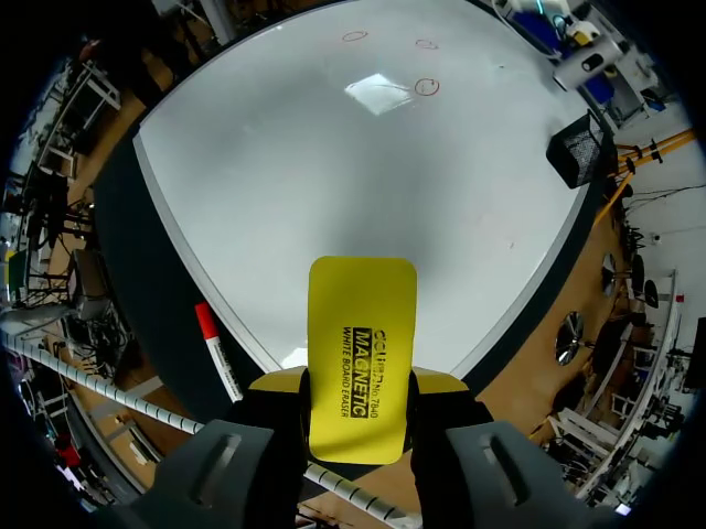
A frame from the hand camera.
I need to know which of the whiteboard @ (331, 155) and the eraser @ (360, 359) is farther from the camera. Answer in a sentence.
Of the whiteboard @ (331, 155) and the eraser @ (360, 359), the one sitting further away is the whiteboard.

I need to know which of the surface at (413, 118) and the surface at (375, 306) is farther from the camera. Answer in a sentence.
Of the surface at (413, 118) and the surface at (375, 306), the one sitting further away is the surface at (413, 118).

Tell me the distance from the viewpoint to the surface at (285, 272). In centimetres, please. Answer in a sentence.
The camera sees the surface at (285, 272) at a depth of 20.5 centimeters.

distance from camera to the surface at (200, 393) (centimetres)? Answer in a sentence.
The camera is separated from the surface at (200, 393) by 20.0 centimeters.

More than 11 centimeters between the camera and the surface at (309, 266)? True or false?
true

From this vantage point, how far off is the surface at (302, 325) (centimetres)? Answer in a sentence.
The distance from the camera to the surface at (302, 325) comes out to 20.4 centimeters.

